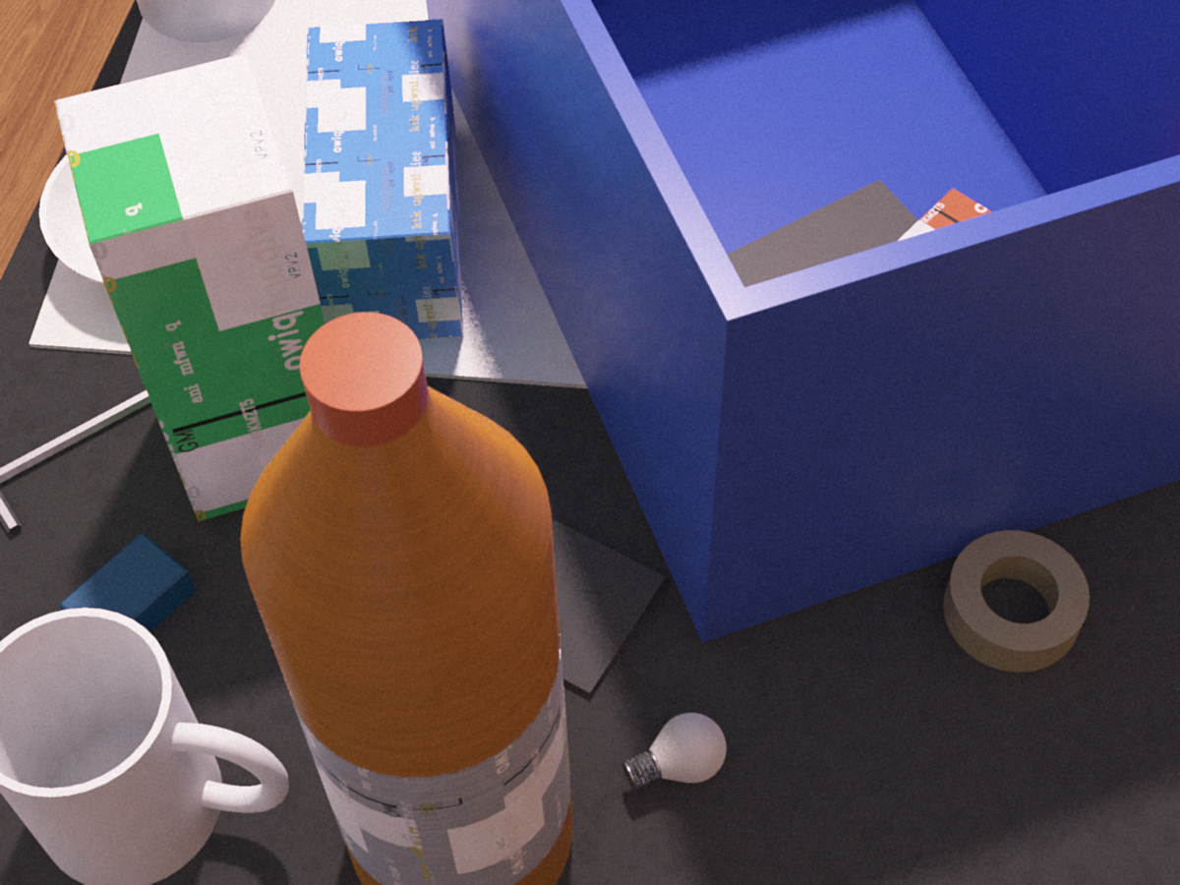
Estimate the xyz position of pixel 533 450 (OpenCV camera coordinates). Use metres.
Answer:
(-0.025, 0.004, 0.788)

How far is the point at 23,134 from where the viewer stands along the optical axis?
176.2 centimetres

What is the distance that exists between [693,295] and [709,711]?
0.212m

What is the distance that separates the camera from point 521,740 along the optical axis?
54.7cm

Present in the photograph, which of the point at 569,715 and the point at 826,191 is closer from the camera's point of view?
the point at 569,715

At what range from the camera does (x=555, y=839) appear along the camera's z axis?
2.109 feet

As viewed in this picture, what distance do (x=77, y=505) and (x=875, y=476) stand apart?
0.354 m

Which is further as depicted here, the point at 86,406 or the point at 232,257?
the point at 86,406

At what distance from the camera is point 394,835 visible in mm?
581

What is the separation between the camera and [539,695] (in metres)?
0.539

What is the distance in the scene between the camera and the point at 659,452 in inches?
27.50

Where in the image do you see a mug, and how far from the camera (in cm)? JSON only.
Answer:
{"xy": [91, 725], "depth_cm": 70.6}

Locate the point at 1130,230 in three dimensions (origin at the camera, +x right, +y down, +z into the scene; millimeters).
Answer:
(182, -71, 589)

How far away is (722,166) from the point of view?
87.2 centimetres

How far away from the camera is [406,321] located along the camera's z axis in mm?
807

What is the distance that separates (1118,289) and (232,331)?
1.078ft

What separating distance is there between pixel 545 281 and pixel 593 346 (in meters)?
0.075

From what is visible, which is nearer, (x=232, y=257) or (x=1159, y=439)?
(x=232, y=257)
